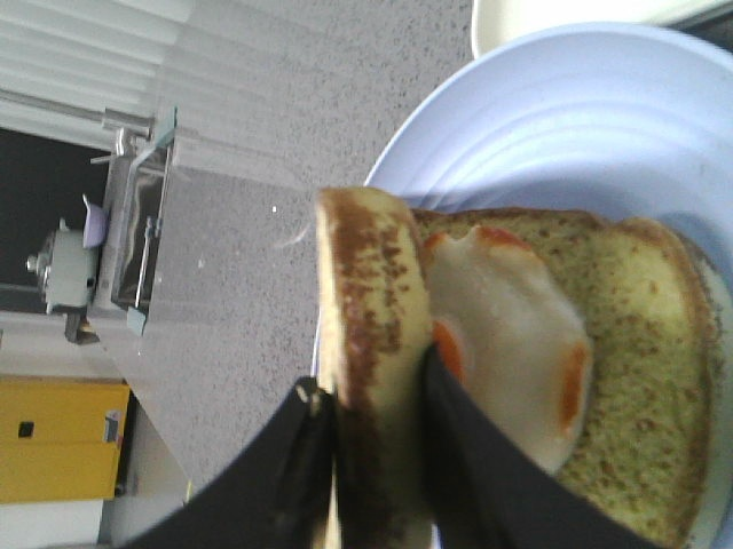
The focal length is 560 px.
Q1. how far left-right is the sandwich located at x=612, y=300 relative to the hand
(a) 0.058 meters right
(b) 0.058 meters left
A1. (a) 0.058 meters right

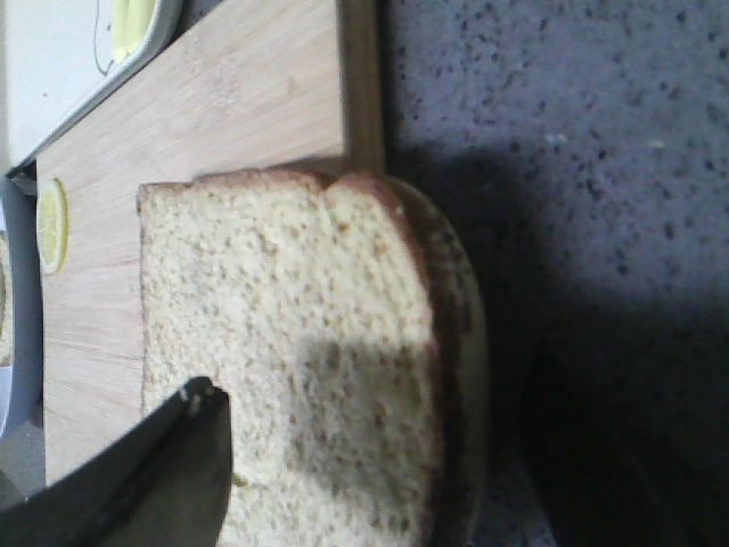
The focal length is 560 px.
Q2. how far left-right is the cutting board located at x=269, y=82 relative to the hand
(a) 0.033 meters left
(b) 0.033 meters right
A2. (a) 0.033 meters left

